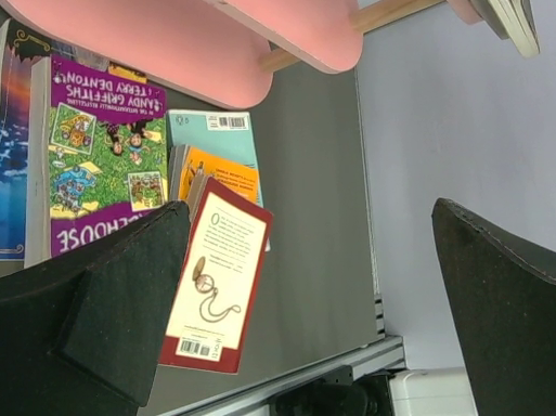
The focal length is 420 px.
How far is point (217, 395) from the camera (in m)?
0.51
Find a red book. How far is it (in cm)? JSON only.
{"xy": [230, 226], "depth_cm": 50.3}
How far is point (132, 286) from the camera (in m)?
0.10
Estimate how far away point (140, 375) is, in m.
0.11
